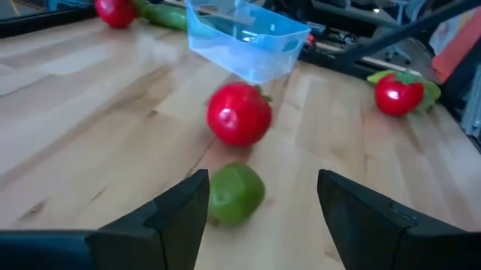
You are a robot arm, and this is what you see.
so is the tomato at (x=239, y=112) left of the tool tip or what Yes.
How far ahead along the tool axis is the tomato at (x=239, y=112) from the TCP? 133 millimetres.
